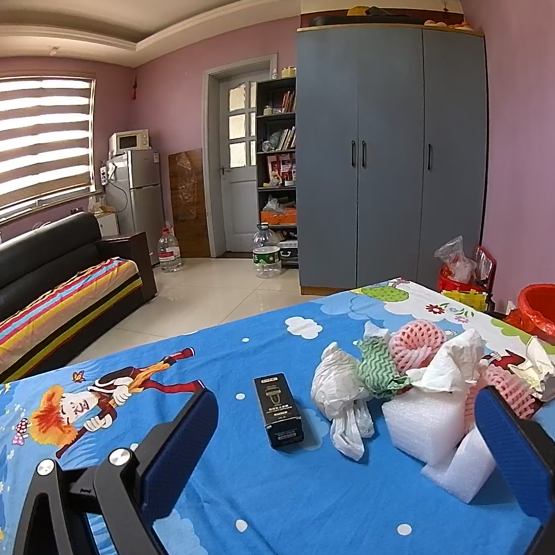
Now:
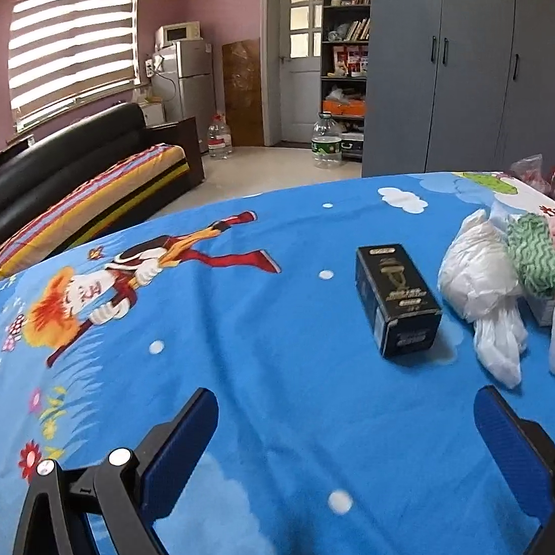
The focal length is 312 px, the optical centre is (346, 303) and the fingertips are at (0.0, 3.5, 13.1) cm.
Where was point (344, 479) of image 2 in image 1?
[246, 516]
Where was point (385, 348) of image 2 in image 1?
[272, 442]
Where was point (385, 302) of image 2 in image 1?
[265, 414]
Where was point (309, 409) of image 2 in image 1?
[227, 479]
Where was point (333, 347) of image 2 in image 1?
[243, 443]
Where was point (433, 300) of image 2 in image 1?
[298, 410]
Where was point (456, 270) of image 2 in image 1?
[316, 388]
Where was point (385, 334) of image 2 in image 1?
[269, 434]
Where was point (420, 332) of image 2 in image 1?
[290, 431]
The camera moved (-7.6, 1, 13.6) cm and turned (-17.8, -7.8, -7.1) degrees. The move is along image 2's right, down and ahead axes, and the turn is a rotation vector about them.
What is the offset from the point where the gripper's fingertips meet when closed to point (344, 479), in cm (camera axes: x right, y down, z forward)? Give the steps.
Match in image 1: (246, 516)
Lens distortion: too large to triangulate
Estimated depth ≈ 15.1 cm
Right of the camera ≈ -0.1 cm
Down from the camera ≈ 9.7 cm
From the fingertips = (right, down, depth) - fingertips = (-0.1, 9.7, 15.1) - (0.0, 3.5, 13.1) = (-0.1, 6.2, 2.0) cm
If I closed now, would that point be between the fingertips? no
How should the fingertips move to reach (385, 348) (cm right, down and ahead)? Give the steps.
Match in image 1: (272, 442)
Lens distortion: too large to triangulate
Estimated depth ≈ 20.8 cm
Right of the camera = (x - centre x) × depth / focal length = (385 - 346) × 20.8 / 312 = 2.6 cm
Down from the camera = (y - centre y) × depth / focal length = (348 - 303) × 20.8 / 312 = 3.0 cm
From the fingertips = (right, down, depth) - fingertips = (2.6, 3.0, 20.8) - (0.0, 3.5, 13.1) = (2.6, -0.5, 7.7) cm
If I closed now, would that point be between the fingertips? no
